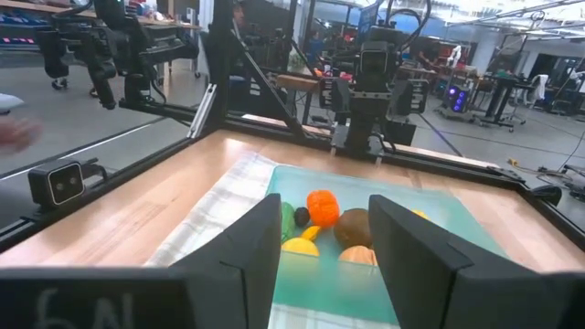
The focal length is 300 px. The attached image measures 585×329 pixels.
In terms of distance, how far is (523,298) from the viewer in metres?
0.042

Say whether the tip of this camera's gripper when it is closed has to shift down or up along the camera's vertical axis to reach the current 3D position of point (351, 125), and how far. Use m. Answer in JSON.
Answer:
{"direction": "up", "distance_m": 0.105}

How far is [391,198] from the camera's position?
1.373 feet

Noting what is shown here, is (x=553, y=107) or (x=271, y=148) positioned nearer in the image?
(x=271, y=148)

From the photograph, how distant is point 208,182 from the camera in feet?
1.620

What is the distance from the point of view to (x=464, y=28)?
486.1 centimetres

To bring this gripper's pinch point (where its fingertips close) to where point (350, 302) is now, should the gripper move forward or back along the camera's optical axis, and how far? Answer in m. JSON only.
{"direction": "forward", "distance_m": 0.158}

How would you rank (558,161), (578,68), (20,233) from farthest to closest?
(578,68), (558,161), (20,233)

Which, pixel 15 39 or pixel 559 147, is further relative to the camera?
pixel 559 147

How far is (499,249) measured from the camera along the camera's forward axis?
307 mm

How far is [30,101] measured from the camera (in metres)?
3.334

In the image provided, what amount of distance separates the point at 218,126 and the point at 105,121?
9.894 feet

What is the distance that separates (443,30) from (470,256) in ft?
19.442

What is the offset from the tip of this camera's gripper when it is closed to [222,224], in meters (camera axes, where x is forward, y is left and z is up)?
(0.276, 0.100, -0.062)

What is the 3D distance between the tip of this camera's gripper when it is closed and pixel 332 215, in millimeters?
283

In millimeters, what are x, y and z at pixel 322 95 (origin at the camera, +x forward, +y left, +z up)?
(556, -58, 126)

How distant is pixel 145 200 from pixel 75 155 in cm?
244.7

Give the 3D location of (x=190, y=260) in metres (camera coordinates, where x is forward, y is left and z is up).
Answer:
(0.062, 0.021, -0.021)

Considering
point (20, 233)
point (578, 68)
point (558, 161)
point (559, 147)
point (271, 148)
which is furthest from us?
point (578, 68)

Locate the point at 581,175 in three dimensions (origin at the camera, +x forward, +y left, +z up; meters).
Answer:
(3.318, -3.285, -0.142)

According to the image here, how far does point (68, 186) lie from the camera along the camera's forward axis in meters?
0.364

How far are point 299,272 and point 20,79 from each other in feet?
17.264

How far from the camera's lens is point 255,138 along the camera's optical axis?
2.400 ft

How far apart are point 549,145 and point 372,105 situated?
5256 millimetres

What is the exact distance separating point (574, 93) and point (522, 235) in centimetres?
602.4

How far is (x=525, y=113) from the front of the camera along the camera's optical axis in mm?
5114
